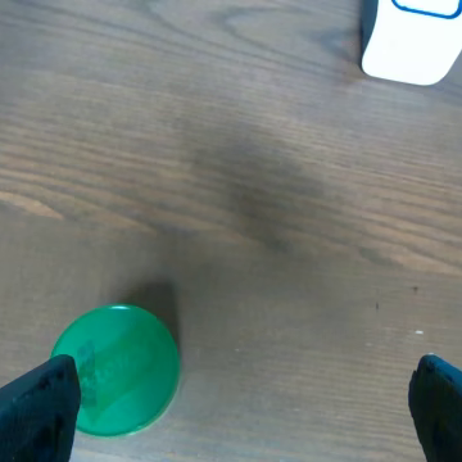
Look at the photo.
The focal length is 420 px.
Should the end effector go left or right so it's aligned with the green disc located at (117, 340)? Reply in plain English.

The green disc located at (117, 340) lies to the gripper's left.

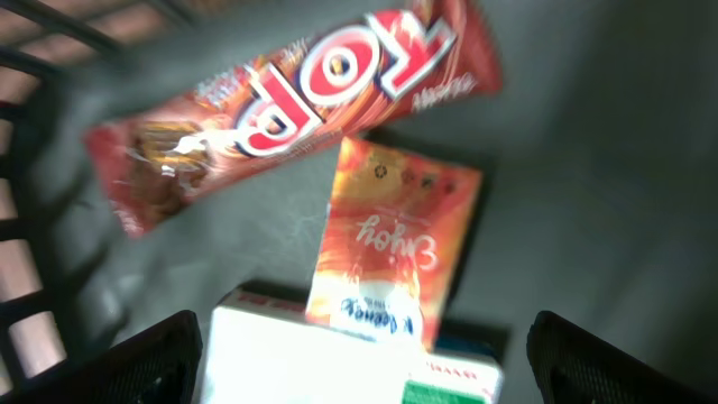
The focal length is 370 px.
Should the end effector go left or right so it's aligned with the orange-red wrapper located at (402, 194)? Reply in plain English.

The orange-red wrapper located at (402, 194) lies to the gripper's right.

